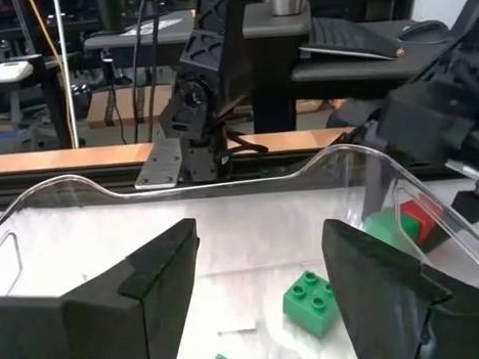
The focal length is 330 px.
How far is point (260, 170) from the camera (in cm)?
41.3
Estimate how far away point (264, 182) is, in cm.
38.4
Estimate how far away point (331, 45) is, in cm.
62.2
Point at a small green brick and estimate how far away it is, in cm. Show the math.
Location: (309, 299)
Edge pixels: (290, 287), (333, 318)
Apparent size = √((333 - 290)² + (318 - 287)²) = 53 px
Actual size ≈ 3.4 cm
Depth = focal length · actual size / apparent size = 330 · 3.4 / 53 = 21.2 cm
